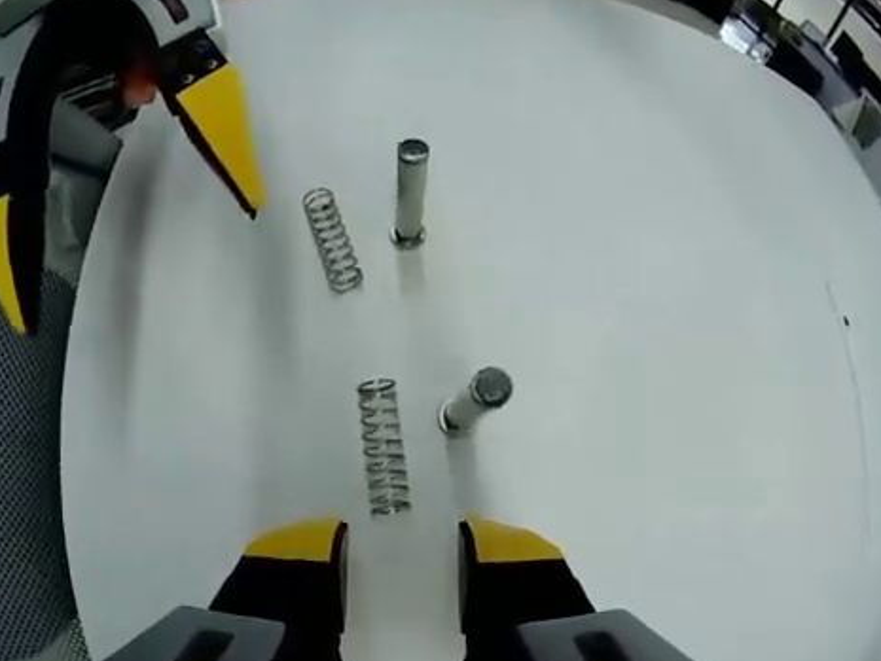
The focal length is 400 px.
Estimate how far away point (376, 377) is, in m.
0.164
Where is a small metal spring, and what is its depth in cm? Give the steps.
Location: (383, 449)
Edges: (375, 379), (391, 514)
Span in pixels = √((391 − 375)² + (514 − 379)²) = 136 px
Physical span ≈ 5.5 cm
Depth = focal length × physical span ÷ span in pixels = 400 × 5.5 ÷ 136 = 16.2 cm
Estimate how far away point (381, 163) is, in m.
0.202
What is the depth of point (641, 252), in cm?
18.5
